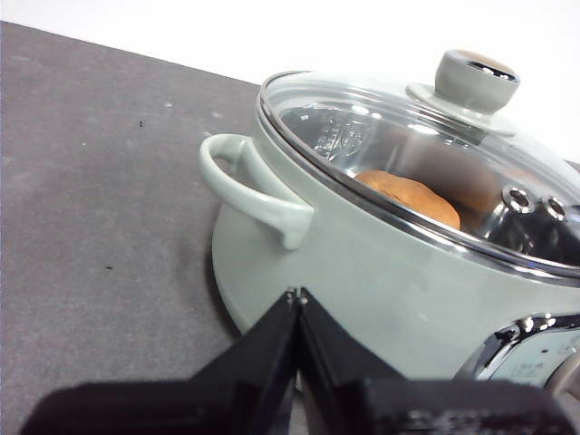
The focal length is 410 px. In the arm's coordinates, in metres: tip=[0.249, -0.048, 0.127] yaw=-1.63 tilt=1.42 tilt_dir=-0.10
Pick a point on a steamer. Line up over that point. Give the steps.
Steamer: pixel (363, 273)
Spot straight below the gripper: below the picture
Error right in the picture ≈ 0.034 m
Error up in the picture ≈ 0.040 m
Picture right, in the arm's axes = (cos(yaw), sin(yaw)) = (cos(-1.63), sin(-1.63)) = (-0.059, -0.998)
Picture up, in the arm's axes = (-sin(yaw), cos(yaw)) = (0.998, -0.059)
Move = error right * picture right + error up * picture up = 0.034 * (-0.059, -0.998) + 0.040 * (0.998, -0.059) = (0.038, -0.036) m
New position = tip + move = (0.249, -0.048) + (0.038, -0.036) = (0.287, -0.084) m
Length of the move = sqrt(0.038^2 + (-0.036)^2) = 0.052 m
Already lined up (within 0.02 m)? 0.052 >= 0.02, so no
